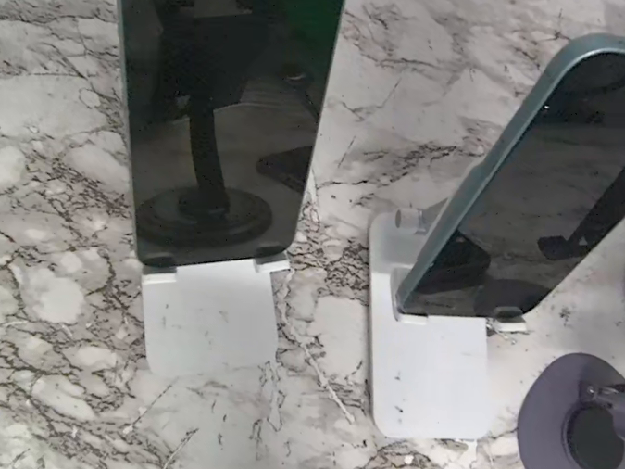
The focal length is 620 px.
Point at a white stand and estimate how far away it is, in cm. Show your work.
Pixel: (206, 305)
Edges: (145, 324), (275, 313)
Size in pixels = √((275 − 145)² + (324 − 313)²) = 130 px
Actual size ≈ 6.5 cm
Distance from the camera = focal length × actual size / size in pixels = 620 × 6.5 / 130 = 31.0 cm
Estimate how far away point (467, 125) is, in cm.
37.5
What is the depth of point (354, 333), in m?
0.33
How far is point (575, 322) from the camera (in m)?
0.36
